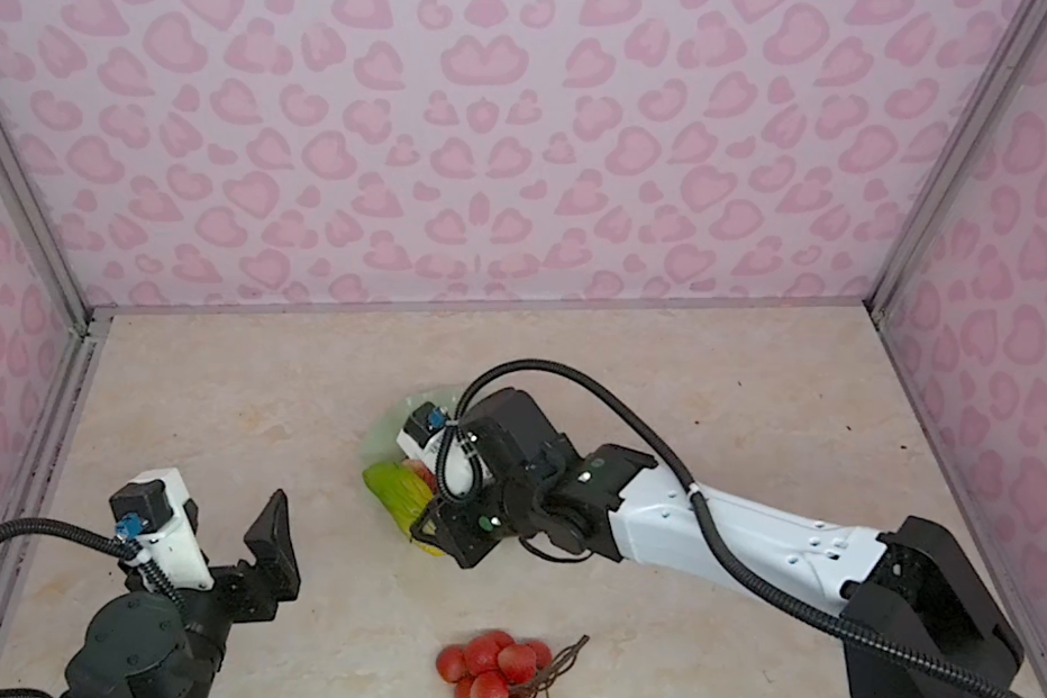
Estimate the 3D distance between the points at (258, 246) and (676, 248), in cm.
59.2
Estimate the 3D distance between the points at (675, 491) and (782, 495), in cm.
51.2
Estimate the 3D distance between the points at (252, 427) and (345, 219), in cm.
31.1
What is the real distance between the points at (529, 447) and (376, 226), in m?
0.57
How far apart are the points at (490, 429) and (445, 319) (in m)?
0.56
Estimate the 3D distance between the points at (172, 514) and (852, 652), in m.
0.45
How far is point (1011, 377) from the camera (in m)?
1.02
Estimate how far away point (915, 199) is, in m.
1.14
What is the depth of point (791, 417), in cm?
111.4
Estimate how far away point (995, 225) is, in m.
1.04
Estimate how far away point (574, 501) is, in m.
0.64
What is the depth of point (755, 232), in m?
1.18
